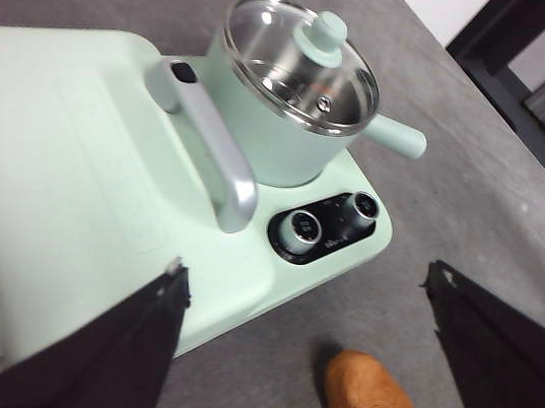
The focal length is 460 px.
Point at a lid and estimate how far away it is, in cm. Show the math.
Pixel: (291, 52)
Edge pixels: (241, 0), (366, 125)
Size in pixels = √((366 - 241)² + (125 - 0)²) = 177 px
True size ≈ 15.5 cm
Depth = focal length × true size / size in pixels = 460 × 15.5 / 177 = 40.3 cm
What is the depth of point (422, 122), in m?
0.760
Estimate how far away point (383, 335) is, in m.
0.457
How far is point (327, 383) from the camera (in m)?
0.387
